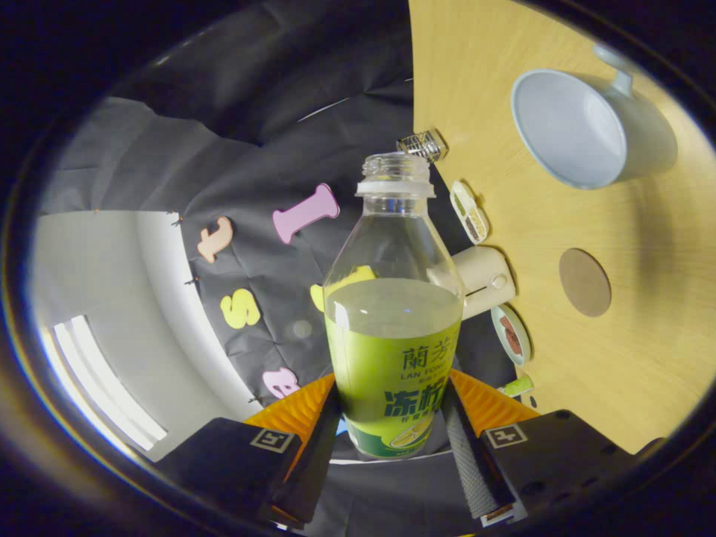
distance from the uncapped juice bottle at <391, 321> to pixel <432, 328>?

Around 0.6 inches.

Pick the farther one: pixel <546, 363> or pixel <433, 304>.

Pixel <546, 363>.

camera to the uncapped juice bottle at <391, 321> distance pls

Around 3.0 inches.

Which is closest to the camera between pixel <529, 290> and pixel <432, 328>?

Pixel <432, 328>.

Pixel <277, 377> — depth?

Around 40.1 inches.

